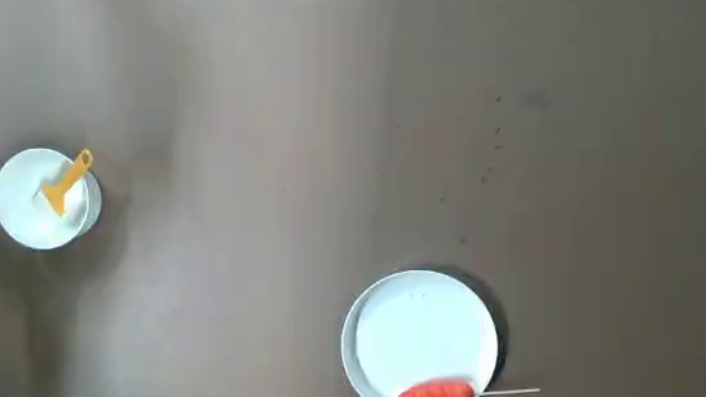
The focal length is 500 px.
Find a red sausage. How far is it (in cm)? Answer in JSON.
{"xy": [446, 392], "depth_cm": 58.6}
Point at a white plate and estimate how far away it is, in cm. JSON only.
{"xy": [418, 327], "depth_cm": 60.4}
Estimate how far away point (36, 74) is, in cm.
62.6
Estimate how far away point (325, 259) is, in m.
0.612
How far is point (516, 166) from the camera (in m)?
0.589
